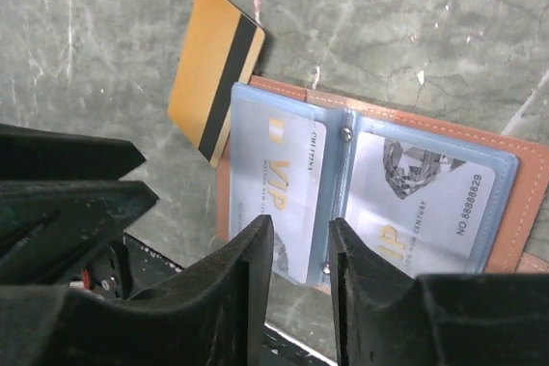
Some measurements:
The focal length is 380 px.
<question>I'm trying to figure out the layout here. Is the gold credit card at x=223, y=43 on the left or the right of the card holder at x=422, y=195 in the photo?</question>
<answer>left</answer>
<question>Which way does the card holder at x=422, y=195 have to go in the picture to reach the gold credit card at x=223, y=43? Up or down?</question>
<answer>up</answer>
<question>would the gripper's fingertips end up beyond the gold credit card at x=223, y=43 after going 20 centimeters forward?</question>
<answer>Yes.</answer>
